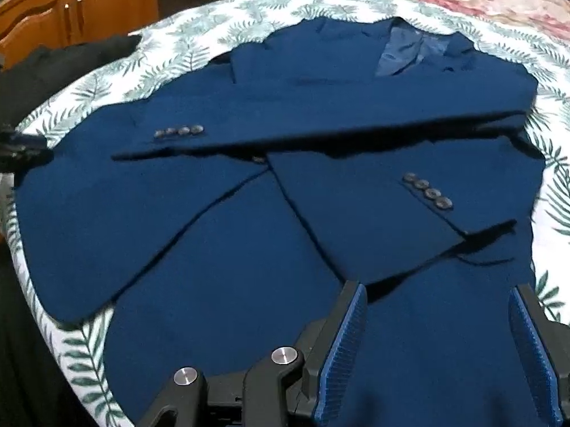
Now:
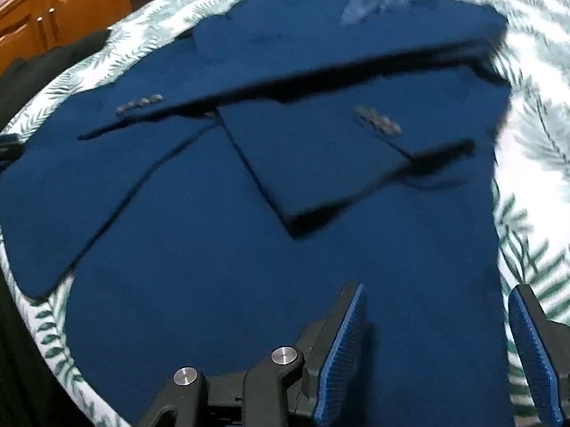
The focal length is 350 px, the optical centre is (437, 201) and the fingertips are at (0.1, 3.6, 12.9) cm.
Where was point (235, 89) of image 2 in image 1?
[283, 137]
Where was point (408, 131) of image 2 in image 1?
[458, 206]
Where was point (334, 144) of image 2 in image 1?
[390, 213]
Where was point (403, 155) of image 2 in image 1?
[456, 231]
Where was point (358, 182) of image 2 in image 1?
[415, 255]
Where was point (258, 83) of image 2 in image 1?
[305, 134]
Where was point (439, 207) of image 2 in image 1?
[489, 284]
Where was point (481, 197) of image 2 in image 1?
[522, 273]
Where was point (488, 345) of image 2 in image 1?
[519, 394]
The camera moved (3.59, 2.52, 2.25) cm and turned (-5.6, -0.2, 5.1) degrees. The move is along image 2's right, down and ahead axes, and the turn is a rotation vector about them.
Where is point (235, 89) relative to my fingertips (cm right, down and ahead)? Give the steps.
Match in image 1: (283, 137)
Lens distortion: too large to triangulate
Depth ≈ 24.7 cm
Right of the camera ≈ -17.0 cm
Down from the camera ≈ -9.4 cm
Offset = (right, down, depth) − fingertips = (-17.0, -9.4, 24.7) − (0.1, 3.6, 12.9) = (-17.1, -13.0, 11.8) cm
Is that point where the fingertips would close? no
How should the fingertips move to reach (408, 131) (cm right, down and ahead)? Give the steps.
Match in image 1: (458, 206)
Lens distortion: small
Corrected for the turn = (458, 206) rotated by (5.6, 0.2, -5.1) degrees = (458, 170)
Disparity in x = 458 − 408 = 50 px
Pixels from centre = 458 − 437 = 21 px
Depth = (focal length × move right − pixels from centre × move ahead) ÷ disparity = (350 × 3.59 − 21 × 2.25) ÷ 50 = (1256.5 − 47.25) ÷ 50 = 1209.25 ÷ 50 = 24.2 cm
Right of the camera ≈ -2.1 cm
Down from the camera ≈ -5.0 cm
Offset = (right, down, depth) − fingertips = (-2.1, -5.0, 24.2) − (0.1, 3.6, 12.9) = (-2.2, -8.6, 11.3) cm
Is that point where the fingertips would close? no
